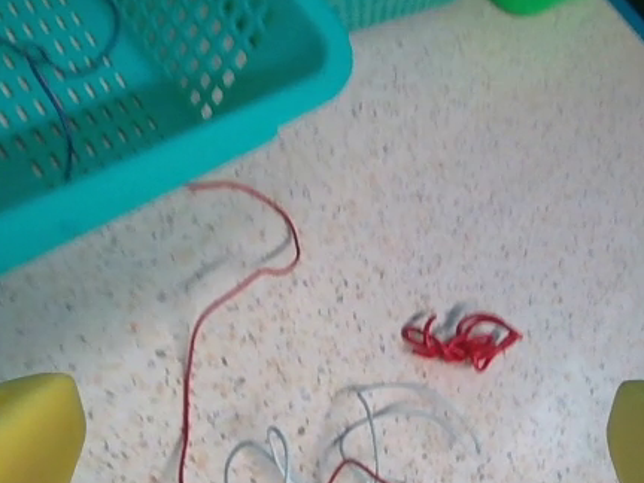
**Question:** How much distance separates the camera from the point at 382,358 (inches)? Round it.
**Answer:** about 12 inches

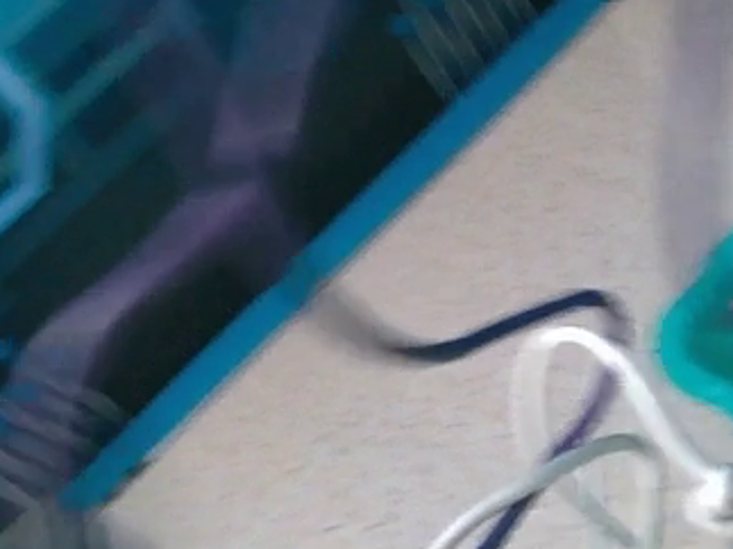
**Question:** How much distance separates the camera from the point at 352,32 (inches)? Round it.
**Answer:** about 31 inches

